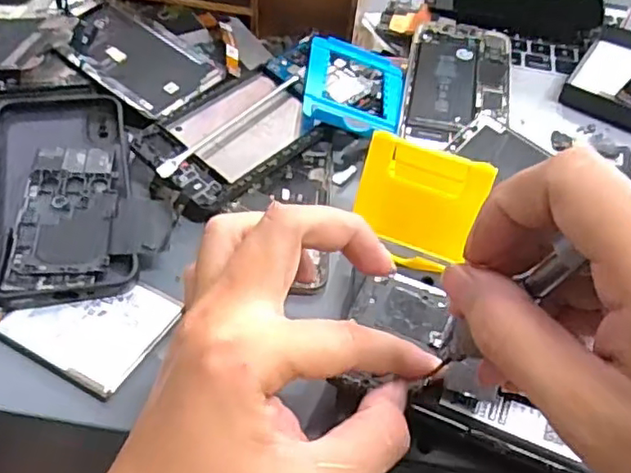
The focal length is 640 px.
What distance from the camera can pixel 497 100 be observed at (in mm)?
447

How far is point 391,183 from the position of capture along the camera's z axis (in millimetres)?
363

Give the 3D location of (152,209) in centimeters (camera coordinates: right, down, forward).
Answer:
(-9.1, -1.5, 35.8)

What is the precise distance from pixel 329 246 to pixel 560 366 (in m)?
0.112

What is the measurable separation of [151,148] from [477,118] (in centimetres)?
21.4

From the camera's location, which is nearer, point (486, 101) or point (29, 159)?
point (29, 159)

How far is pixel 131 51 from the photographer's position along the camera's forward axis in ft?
1.461

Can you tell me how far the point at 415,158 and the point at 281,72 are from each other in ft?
0.441

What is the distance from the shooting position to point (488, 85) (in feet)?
1.501

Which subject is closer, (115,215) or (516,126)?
(115,215)

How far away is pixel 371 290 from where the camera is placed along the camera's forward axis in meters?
0.321

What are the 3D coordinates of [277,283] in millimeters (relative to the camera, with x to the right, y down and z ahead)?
(-15, 19, 255)

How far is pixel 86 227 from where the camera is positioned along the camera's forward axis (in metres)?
0.346

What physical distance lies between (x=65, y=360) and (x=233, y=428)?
123mm

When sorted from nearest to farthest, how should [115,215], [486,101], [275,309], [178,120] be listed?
[275,309], [115,215], [178,120], [486,101]

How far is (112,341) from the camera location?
31.6cm

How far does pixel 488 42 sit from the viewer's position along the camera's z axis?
49.3 centimetres

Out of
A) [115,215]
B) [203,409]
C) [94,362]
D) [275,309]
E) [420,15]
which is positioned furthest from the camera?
[420,15]

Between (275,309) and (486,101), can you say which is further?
(486,101)

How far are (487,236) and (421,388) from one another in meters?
0.102

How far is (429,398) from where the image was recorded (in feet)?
0.926

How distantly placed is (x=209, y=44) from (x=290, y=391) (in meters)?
0.271

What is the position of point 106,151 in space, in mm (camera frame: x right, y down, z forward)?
(-125, -51, 386)
